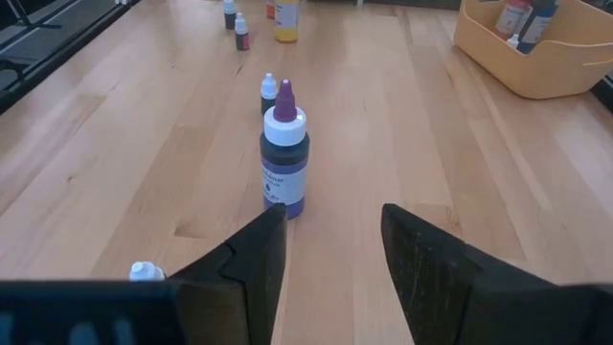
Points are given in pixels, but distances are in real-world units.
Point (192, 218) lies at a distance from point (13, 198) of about fifteen centimetres.
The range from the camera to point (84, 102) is thirty-five centimetres.
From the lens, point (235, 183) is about twenty-eight centimetres away.
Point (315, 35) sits forty-eight centimetres from the camera.
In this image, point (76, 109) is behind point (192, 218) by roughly nine centimetres.
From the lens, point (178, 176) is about twenty-eight centimetres away.
